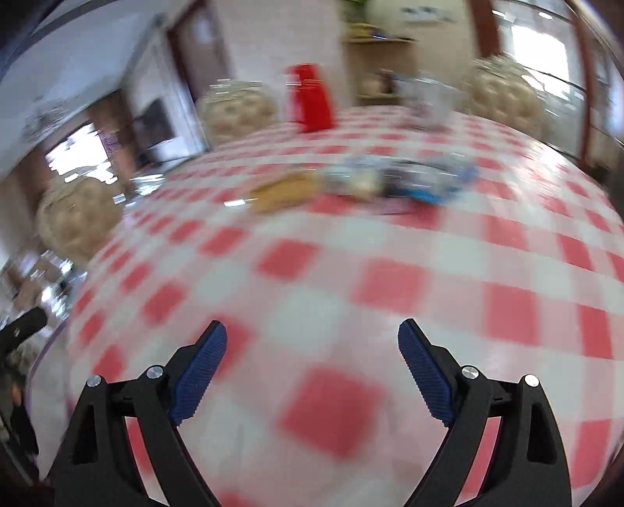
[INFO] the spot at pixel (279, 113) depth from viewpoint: 52.8 in
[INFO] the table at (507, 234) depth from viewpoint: 8.1 in
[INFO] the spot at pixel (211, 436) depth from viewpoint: 5.0 in
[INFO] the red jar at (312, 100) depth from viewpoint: 24.2 in
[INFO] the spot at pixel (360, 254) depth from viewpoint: 9.2 in
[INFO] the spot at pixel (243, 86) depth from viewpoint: 46.4 in
